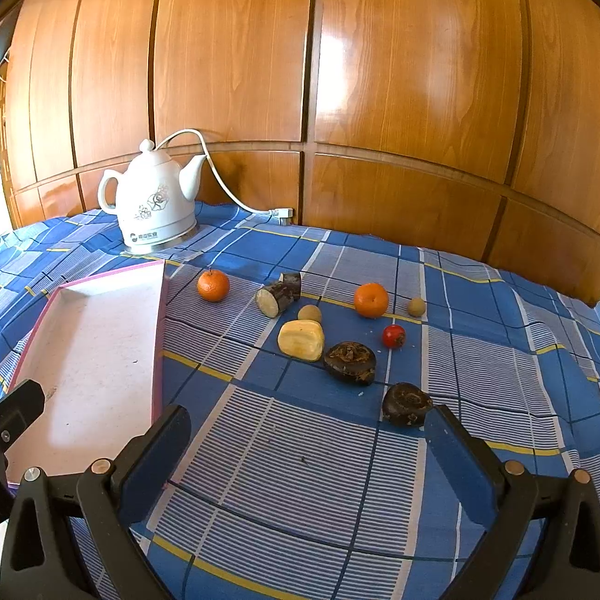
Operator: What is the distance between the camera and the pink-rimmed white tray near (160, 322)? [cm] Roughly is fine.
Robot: Somewhere near 27 cm.
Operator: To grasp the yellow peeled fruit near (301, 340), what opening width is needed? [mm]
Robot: roughly 48 mm
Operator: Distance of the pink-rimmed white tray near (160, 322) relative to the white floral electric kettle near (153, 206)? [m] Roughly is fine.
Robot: About 0.25 m, straight-line.
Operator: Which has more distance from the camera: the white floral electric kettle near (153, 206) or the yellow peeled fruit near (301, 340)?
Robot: The farther one is the white floral electric kettle.
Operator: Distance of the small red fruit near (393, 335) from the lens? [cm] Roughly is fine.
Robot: I'd estimate 29 cm.
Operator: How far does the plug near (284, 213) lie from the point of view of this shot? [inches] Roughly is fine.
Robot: Its depth is about 21 in.
